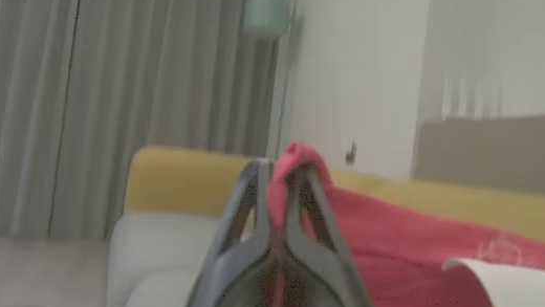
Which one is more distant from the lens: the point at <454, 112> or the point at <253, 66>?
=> the point at <253, 66>
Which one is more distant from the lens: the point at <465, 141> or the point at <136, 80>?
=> the point at <136, 80>
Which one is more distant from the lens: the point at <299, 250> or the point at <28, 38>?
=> the point at <28, 38>
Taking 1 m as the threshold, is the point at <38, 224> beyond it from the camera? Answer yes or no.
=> yes
